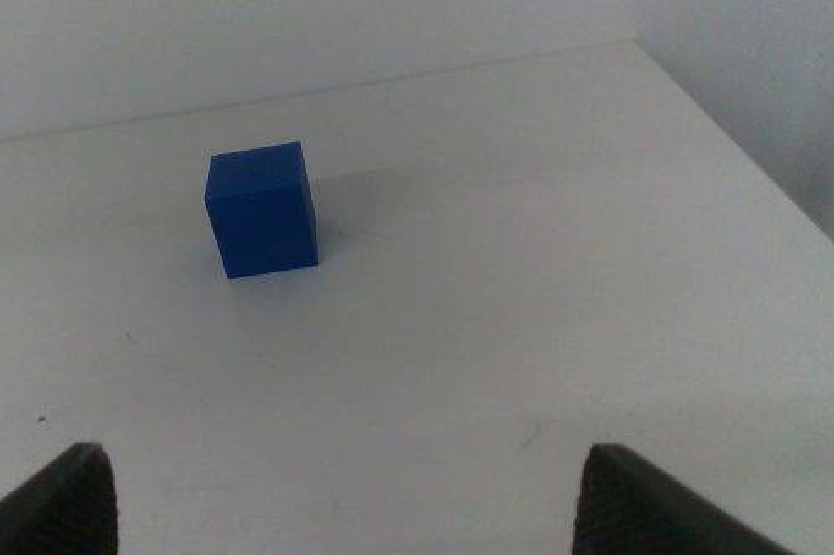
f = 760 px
Relative to the gripper, the blue cube near [257, 198] is on the left.
Along the gripper's pointing direction, the blue cube near [257, 198] lies ahead of the fingertips by 28 centimeters.
